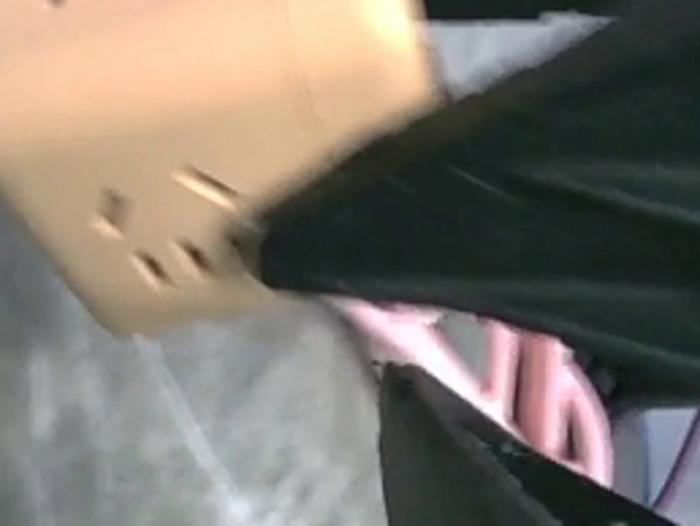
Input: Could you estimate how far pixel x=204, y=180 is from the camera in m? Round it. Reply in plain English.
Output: Pixel x=204, y=180 appears at a camera distance of 0.13m.
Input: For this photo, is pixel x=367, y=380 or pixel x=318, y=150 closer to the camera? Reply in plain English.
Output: Between pixel x=367, y=380 and pixel x=318, y=150, the lens is nearest to pixel x=318, y=150.
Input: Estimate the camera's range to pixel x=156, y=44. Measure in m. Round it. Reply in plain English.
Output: The scene depth at pixel x=156, y=44 is 0.12m.
